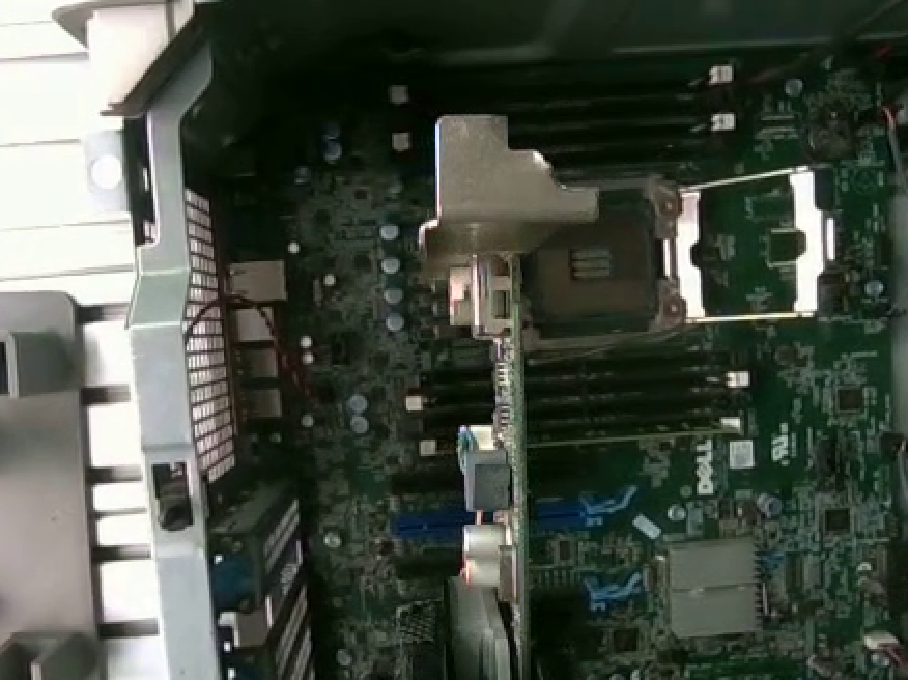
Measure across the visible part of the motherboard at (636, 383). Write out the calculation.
Actual span ≈ 30.2 cm
Endpoints: (248, 407), (889, 369)
Span in pixels = √((889 − 248)² + (407 − 369)²) = 642 px
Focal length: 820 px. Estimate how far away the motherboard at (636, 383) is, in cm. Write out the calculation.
Distance = focal length × actual span ÷ span in pixels = 820 × 30.2 ÷ 642 = 38.6 cm
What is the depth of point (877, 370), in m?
0.387
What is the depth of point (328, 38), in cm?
32.6
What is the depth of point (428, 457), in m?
0.384
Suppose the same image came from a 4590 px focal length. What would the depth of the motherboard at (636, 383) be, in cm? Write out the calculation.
Distance = focal length × actual span ÷ span in pixels = 4590 × 30.2 ÷ 642 = 215.9 cm
